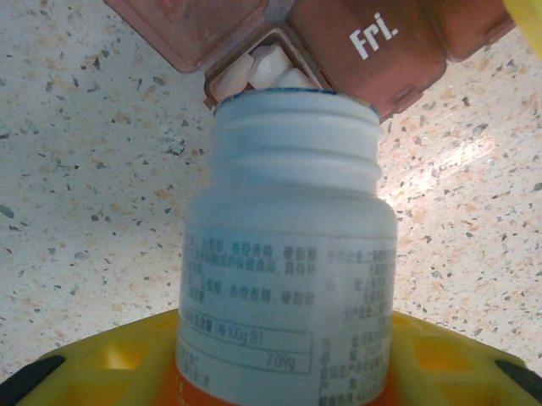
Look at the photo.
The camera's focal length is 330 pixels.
Of the white pill bottle at 288,255 and point 298,43, the one farther from the camera is point 298,43.
The picture puts point 99,14 at a depth of 95 mm.
The camera is separated from point 176,273 by 128 mm.
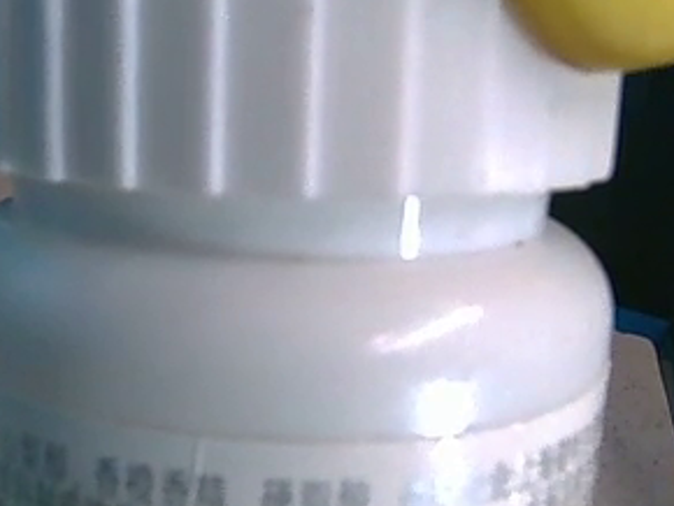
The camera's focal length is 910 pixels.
Of point 189,228 and point 647,363, the one farther from the camera is point 647,363.
The picture puts the upright white plastic bottle at 263,425 at a depth of 46 mm.
The camera is separated from point 349,73 by 43 mm.
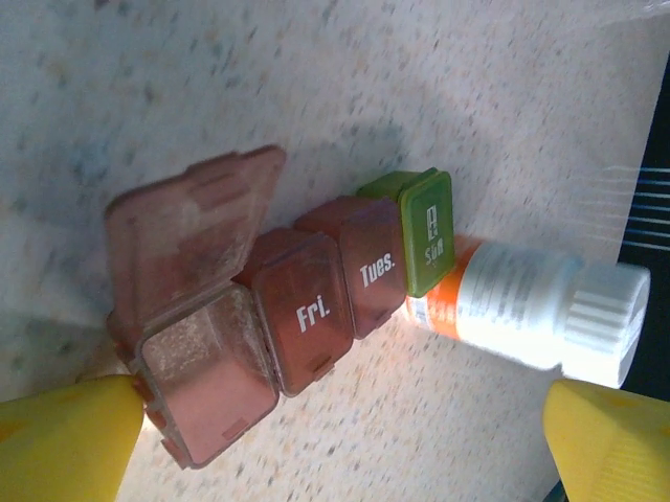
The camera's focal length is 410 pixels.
Of the bottle at 523,309 and point 142,336, the one farther from the camera is the bottle at 523,309.
The picture puts the pill box at 303,314 at a depth of 105 mm.
The camera is separated from point 396,15 by 144 mm.
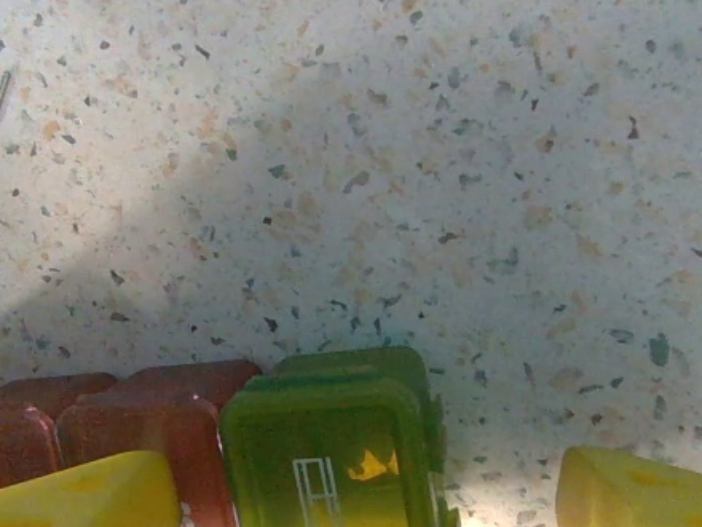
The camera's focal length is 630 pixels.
The picture puts point 487,174 at a depth of 98 mm.
The camera is separated from the green box at 339,515 by 85 mm.
